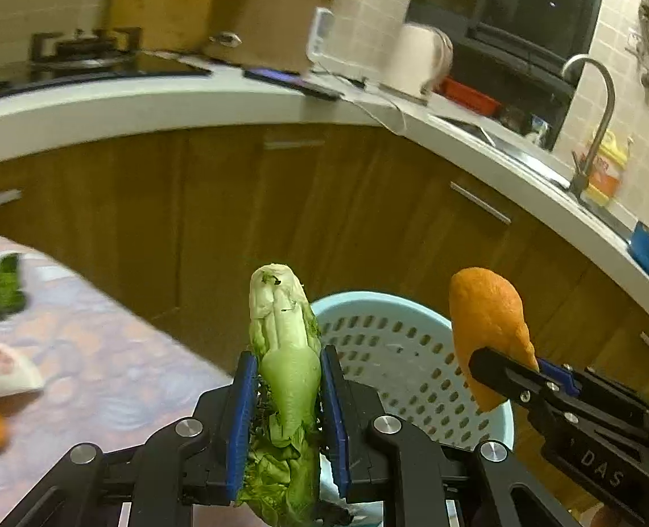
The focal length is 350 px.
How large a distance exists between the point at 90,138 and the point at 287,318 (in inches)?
13.29

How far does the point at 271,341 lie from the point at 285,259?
660 millimetres

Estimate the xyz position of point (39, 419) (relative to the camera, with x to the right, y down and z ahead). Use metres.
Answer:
(-0.165, 0.092, 0.139)

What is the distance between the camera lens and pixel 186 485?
0.058m

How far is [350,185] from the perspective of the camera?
78.3 centimetres

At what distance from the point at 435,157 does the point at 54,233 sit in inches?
26.43

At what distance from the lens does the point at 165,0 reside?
24.68 inches

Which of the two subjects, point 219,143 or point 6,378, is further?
point 219,143

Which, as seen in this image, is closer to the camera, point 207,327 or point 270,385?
point 270,385

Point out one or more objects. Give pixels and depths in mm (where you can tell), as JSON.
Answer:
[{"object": "patterned tablecloth", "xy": [6, 467]}, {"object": "basket", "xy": [404, 353], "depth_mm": 449}, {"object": "white counter", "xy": [120, 113], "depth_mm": 311}, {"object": "pale green cabbage stalk", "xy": [288, 353], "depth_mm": 110}]

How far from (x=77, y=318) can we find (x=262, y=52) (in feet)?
1.944

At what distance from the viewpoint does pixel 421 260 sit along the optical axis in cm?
75.9

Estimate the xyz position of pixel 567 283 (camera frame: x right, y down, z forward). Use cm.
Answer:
(46.3, 3.4, 54.4)

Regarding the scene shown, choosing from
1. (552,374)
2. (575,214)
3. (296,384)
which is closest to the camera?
(296,384)

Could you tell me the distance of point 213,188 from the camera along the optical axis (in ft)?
1.643

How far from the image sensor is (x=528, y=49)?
88.7 cm

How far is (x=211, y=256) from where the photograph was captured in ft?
1.924

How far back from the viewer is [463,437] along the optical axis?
36.8 centimetres
